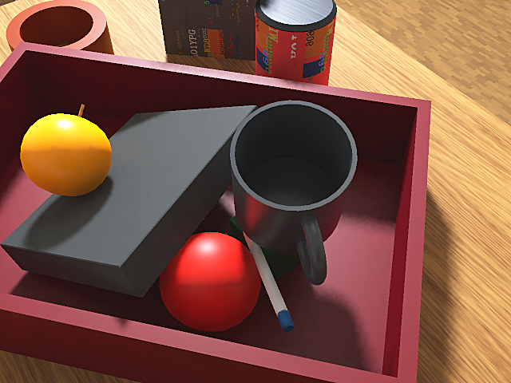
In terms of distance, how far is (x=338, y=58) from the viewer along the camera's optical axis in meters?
0.646

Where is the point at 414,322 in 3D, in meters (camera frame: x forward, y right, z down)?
(0.357, 0.099, 0.081)

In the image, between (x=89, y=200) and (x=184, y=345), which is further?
(x=89, y=200)

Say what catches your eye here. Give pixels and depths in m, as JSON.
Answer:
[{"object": "box", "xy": [135, 203], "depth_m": 0.411}, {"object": "can", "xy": [295, 39], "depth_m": 0.506}]

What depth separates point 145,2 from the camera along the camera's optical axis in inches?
28.28

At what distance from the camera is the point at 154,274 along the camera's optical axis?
379 millimetres

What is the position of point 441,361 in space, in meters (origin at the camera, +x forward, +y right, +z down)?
(0.419, 0.135, 0.124)

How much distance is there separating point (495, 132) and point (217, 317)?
34.9 centimetres

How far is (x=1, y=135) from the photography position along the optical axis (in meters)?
0.520

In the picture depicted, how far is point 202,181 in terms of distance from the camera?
0.411 metres

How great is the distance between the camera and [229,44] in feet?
2.067

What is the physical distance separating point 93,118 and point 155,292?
0.216 metres

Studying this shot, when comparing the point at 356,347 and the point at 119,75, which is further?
the point at 119,75

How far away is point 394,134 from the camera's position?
512mm

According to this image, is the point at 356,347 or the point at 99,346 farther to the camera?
the point at 356,347

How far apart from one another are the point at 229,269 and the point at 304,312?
8.8cm

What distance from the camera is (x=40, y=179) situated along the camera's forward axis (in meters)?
0.418

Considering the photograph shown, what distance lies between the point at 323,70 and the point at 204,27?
0.495ft
